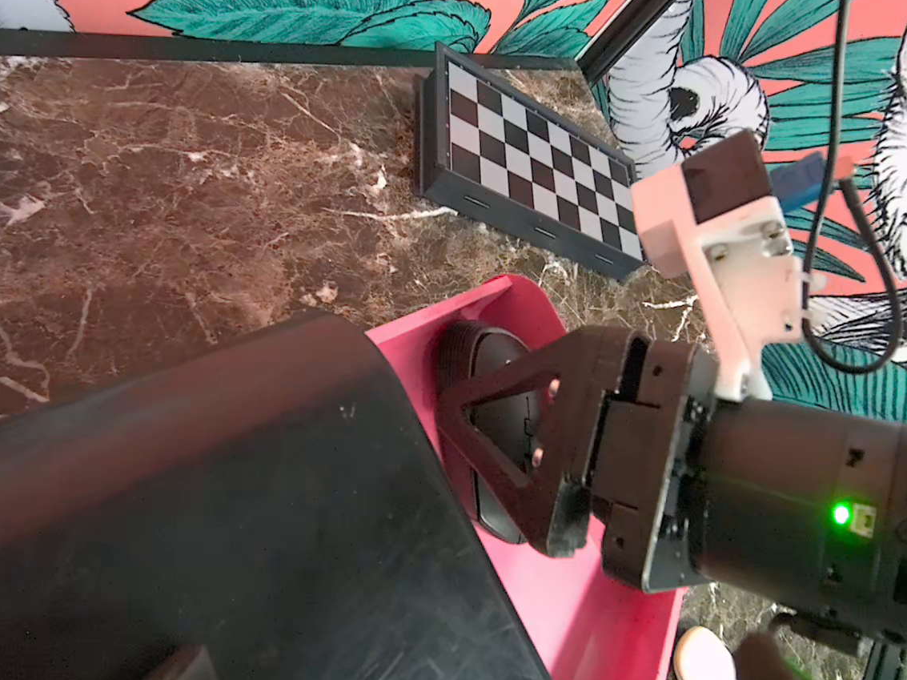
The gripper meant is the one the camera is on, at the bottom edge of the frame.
Question: How would you describe where the chessboard case located at column 509, row 166 is, relative to the fingers, on all three gripper axes? Give it in cm. Leave out the unit. Count left and up and forward as positive.
Answer: (-3.2, 2.4, 41.7)

